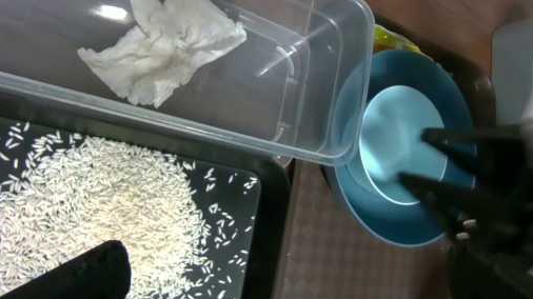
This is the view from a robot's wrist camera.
Sweeping a ruler's edge top-to-bottom across the picture, which object does it meet first, the rice @ x=99, y=192 or the tissue @ x=185, y=34?
A. the tissue
B. the rice
Answer: A
Which side of the gripper, from the camera's view, would an incorrect description put the tissue @ x=185, y=34 on, right or left?
A. left
B. right
Answer: B
Which of the rice @ x=99, y=192 or the tissue @ x=185, y=34 could be slid left, as the camera sees it, without getting any closer to the other?
A. the tissue
B. the rice
Answer: B
